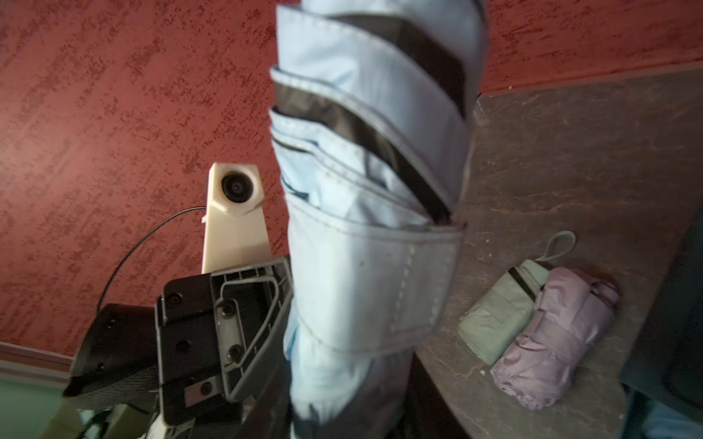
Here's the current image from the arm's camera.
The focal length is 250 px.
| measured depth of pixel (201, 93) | 17.6in. |
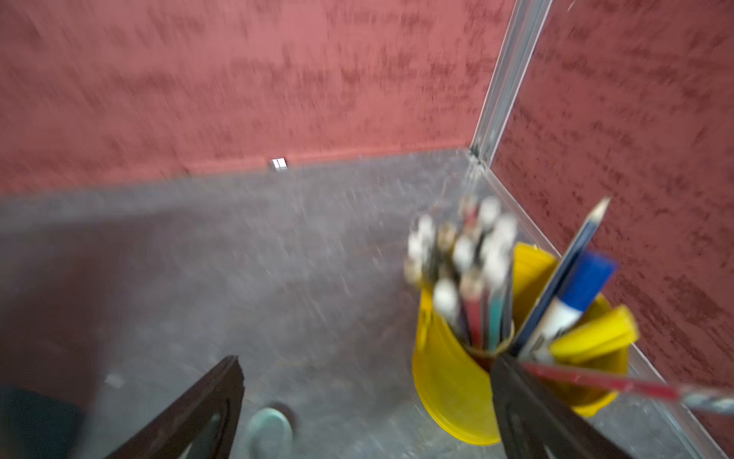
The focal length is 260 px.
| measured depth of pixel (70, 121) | 14.3in. |
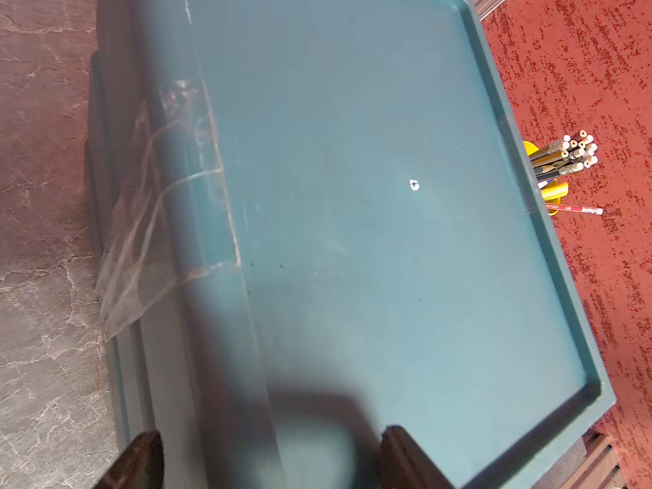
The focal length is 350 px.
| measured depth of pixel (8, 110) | 9.4in. |
